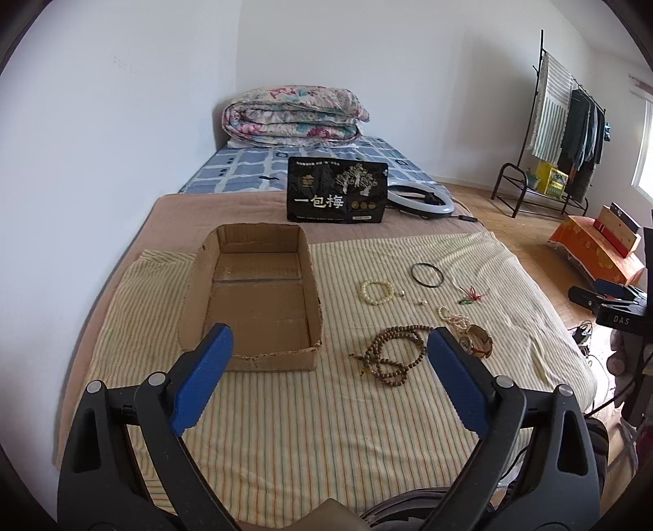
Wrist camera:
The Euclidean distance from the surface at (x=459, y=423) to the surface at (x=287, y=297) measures 31.7 cm.
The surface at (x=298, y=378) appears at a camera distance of 29.1 cm.
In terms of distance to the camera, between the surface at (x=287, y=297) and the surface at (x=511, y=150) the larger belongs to the surface at (x=511, y=150).
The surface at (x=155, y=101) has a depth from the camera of 47.4 cm.
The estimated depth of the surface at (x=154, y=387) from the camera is 6.1 cm.
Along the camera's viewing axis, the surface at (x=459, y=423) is 23.9 cm out.
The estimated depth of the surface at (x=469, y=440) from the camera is 21.9 cm.
